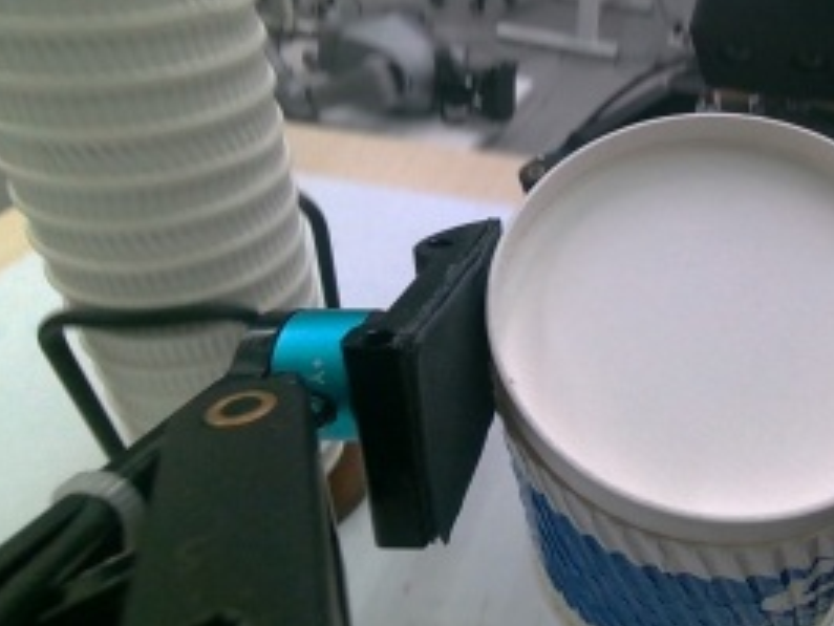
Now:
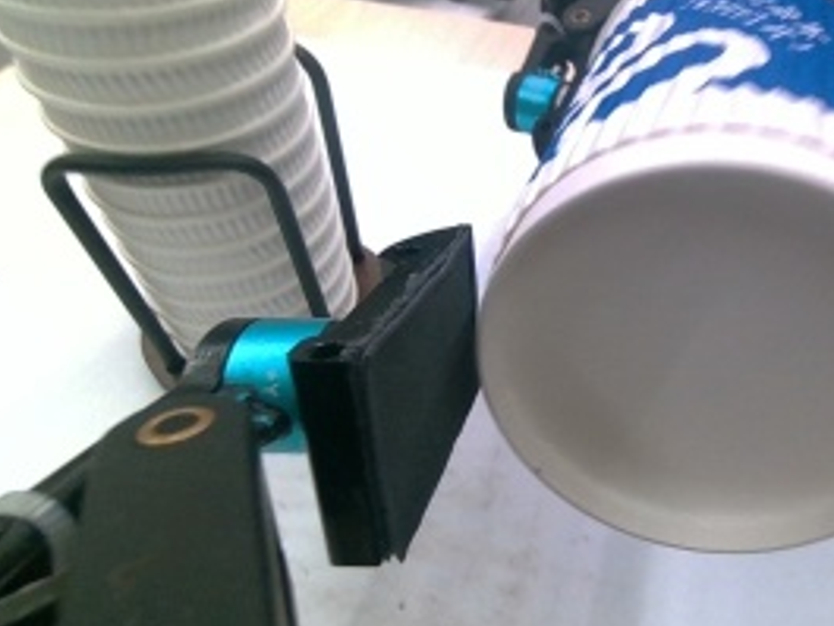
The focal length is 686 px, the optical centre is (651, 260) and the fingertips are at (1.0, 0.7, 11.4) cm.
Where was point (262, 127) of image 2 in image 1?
[261, 276]
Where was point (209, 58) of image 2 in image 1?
[215, 215]
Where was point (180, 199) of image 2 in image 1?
[175, 350]
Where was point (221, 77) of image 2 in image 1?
[225, 232]
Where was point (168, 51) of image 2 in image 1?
[176, 211]
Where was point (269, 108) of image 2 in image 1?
[269, 258]
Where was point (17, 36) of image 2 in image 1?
[33, 202]
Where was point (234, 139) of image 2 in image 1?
[233, 290]
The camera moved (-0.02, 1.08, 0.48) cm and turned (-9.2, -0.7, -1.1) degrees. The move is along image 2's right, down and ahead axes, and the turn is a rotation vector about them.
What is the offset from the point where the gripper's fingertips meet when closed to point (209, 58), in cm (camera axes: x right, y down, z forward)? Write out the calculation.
In image 1: (215, 215)
Lens distortion: small, but the shift is too small to rely on once the turn is undone
Depth ≈ 20.6 cm
Right of the camera ≈ -13.5 cm
Down from the camera ≈ -6.2 cm
From the fingertips = (right, down, depth) − fingertips = (-13.5, -6.2, 20.6) − (1.0, 0.7, 11.4) = (-14.5, -6.9, 9.2) cm
Would the fingertips close on that exact spot? no
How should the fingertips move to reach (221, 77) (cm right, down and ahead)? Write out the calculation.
In image 1: (225, 232)
Lens distortion: small, but the shift is too small to rely on once the turn is undone
Depth ≈ 21.2 cm
Right of the camera = (x − centre x) × depth / focal length = (221 − 651) × 21.2 / 686 = -13.3 cm
Down from the camera = (y − centre y) × depth / focal length = (77 − 260) × 21.2 / 686 = -5.7 cm
From the fingertips = (right, down, depth) − fingertips = (-13.3, -5.7, 21.2) − (1.0, 0.7, 11.4) = (-14.3, -6.4, 9.8) cm
Would the fingertips close on that exact spot? no
